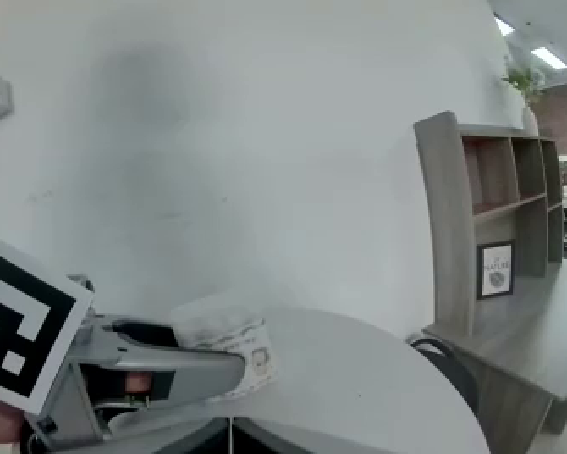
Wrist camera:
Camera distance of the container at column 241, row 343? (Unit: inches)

7 inches

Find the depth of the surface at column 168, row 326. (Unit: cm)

19 centimetres

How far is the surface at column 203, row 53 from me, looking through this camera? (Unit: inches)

21 inches

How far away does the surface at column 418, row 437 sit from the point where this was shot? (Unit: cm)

12 centimetres

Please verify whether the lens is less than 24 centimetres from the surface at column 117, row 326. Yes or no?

yes

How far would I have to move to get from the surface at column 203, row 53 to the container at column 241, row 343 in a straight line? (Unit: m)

0.61 metres

